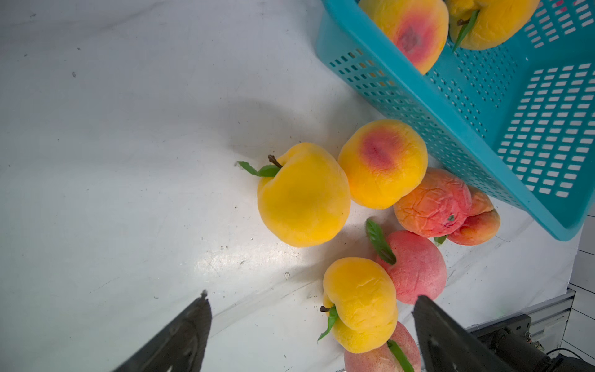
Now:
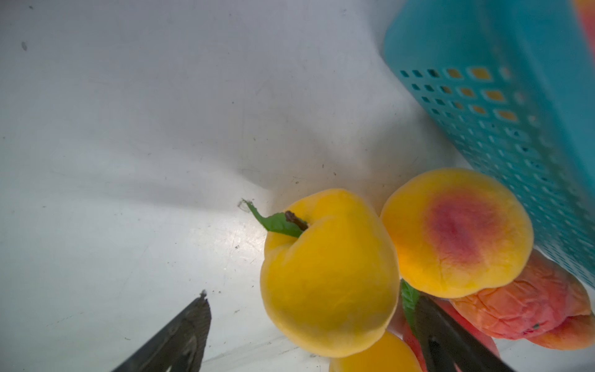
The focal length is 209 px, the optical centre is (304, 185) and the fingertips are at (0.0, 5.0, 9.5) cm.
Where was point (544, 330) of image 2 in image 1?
[460, 222]
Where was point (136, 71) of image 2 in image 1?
[149, 84]
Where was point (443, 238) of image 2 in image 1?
[371, 158]
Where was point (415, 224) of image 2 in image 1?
[354, 156]
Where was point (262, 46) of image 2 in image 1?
[235, 58]
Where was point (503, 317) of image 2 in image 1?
[429, 215]
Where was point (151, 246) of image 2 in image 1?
[170, 213]
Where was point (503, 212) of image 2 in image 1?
[403, 135]
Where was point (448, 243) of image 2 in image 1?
[374, 160]
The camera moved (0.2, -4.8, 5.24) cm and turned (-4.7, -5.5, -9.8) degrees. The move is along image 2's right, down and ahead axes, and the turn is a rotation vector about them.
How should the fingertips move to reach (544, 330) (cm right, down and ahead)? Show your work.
In image 1: (460, 222)
Lens distortion: small
Corrected for the turn = (460, 222) rotated by (4.7, 5.5, 9.8) degrees = (483, 236)
Shift in y = 236 - 330 = -94 px
Pixels from centre = 236 - 185 = 51 px
Depth = (focal length * move down - pixels from centre * move ahead) / shift = (209 * (-4.8) - 51 * 5.24) / (-94) = (-1003.2 - 267.24) / (-94) = -1270.44 / (-94) = 13.5 cm
Right of the camera ~ 15.6 cm
Down from the camera ~ 8.8 cm
From the fingertips = (right, down, depth) - fingertips = (15.6, 8.8, 13.5) - (0.0, 5.0, 9.5) = (15.6, 3.8, 4.0) cm
If I closed now, would that point be between the fingertips? no
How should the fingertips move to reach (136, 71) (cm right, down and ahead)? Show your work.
In image 1: (149, 84)
Lens distortion: small
Corrected for the turn = (149, 84) rotated by (4.7, 5.5, 9.8) degrees = (192, 46)
Shift in x = 192 - 136 = 56 px
Pixels from centre = 192 - 304 = -112 px
Depth = (focal length * move right - pixels from centre * move ahead) / shift = (209 * 0.2 - (-112) * 5.24) / 56 = (41.8 - (-586.88)) / 56 = 628.68 / 56 = 11.2 cm
Right of the camera ~ -9.0 cm
Down from the camera ~ -5.8 cm
From the fingertips = (right, down, depth) - fingertips = (-9.0, -5.8, 11.2) - (0.0, 5.0, 9.5) = (-9.0, -10.8, 1.7) cm
If I closed now, would that point be between the fingertips? no
